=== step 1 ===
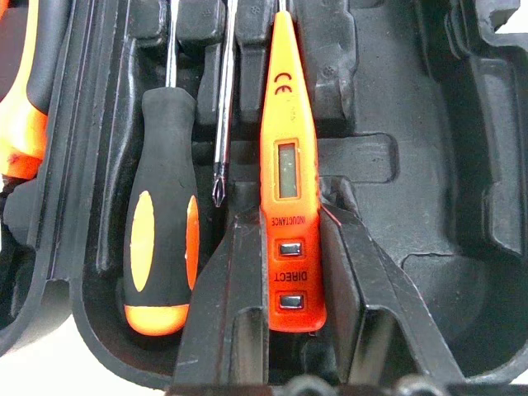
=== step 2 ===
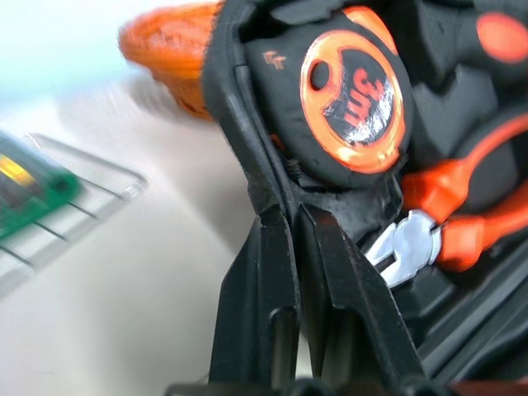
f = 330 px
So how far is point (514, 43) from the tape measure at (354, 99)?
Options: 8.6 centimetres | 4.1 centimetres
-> 8.6 centimetres
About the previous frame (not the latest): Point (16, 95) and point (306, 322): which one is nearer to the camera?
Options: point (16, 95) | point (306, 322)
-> point (306, 322)
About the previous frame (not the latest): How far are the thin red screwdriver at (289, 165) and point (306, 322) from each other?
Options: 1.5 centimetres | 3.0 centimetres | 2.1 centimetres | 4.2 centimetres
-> 4.2 centimetres
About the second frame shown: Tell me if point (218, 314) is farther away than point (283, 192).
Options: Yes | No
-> No
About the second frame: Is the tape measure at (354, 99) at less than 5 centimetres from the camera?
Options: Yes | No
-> No
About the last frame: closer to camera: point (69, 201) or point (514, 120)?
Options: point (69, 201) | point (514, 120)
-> point (514, 120)
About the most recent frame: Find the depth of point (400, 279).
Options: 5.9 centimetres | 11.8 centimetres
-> 11.8 centimetres
